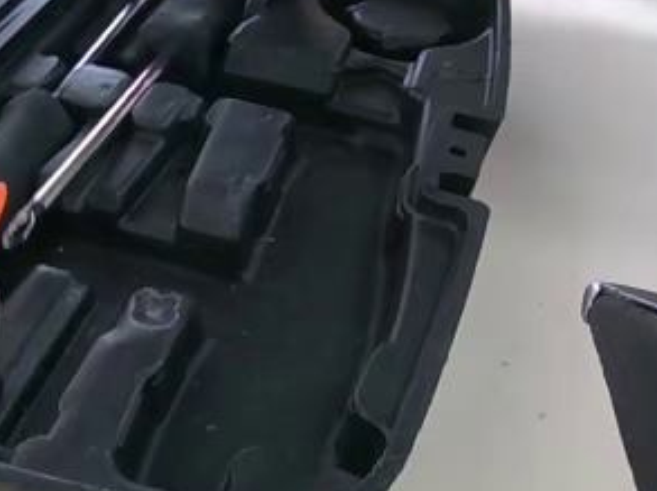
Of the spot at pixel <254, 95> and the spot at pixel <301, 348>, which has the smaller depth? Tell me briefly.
The spot at pixel <301, 348>.
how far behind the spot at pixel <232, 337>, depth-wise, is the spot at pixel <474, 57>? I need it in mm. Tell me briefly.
77 mm, approximately.
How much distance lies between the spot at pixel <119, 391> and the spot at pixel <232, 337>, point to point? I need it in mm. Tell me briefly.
Around 36 mm, point to point.
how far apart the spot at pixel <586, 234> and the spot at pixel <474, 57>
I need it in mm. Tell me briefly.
The distance is about 62 mm.
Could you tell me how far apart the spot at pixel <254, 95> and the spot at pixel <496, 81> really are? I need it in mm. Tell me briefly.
My estimate is 70 mm.
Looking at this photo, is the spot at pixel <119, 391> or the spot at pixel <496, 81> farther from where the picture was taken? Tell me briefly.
The farther one is the spot at pixel <496, 81>.
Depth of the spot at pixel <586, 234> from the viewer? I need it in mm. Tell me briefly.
Maybe 259 mm.
